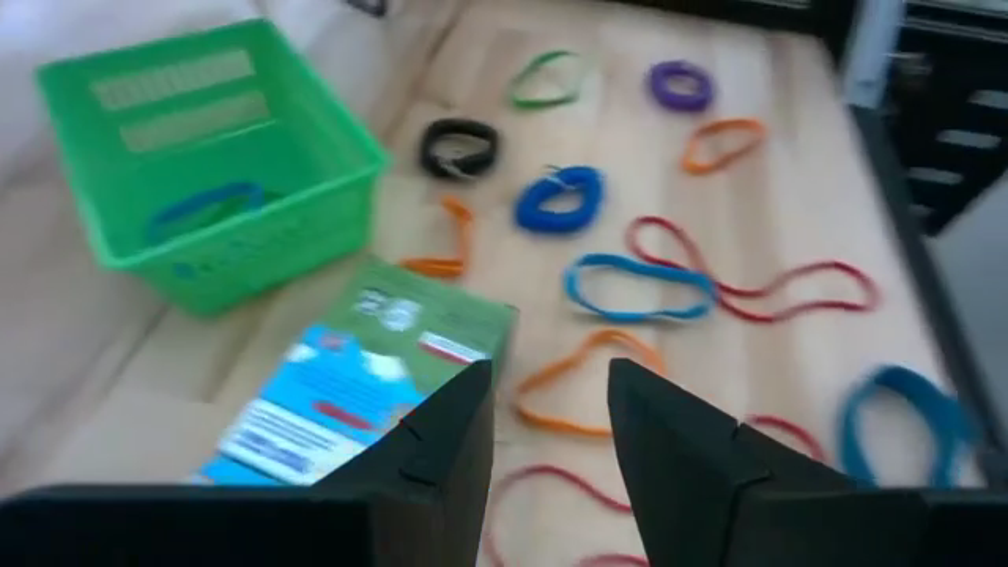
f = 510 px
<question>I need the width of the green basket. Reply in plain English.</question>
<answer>That'd be about 110 millimeters.</answer>
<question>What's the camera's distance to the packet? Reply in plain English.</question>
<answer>Close to 185 millimeters.</answer>
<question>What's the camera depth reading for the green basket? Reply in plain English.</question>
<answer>I'd estimate 287 millimeters.</answer>
